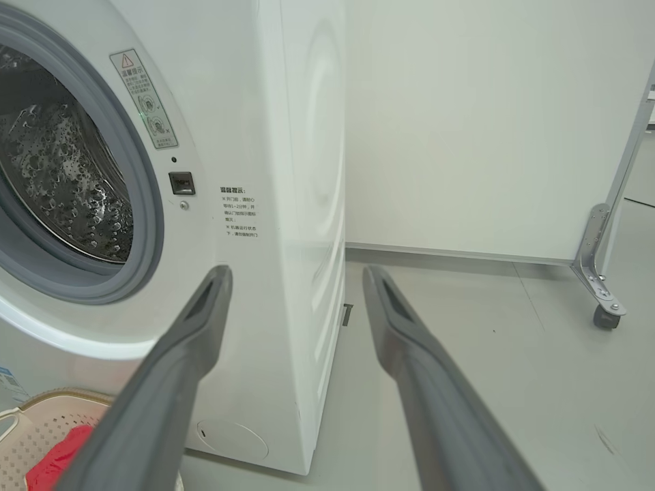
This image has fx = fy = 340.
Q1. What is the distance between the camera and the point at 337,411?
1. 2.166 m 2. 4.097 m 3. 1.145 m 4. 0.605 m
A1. 4

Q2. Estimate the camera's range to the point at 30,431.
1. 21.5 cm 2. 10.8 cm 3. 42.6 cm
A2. 3

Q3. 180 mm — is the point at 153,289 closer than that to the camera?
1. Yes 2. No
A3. 2

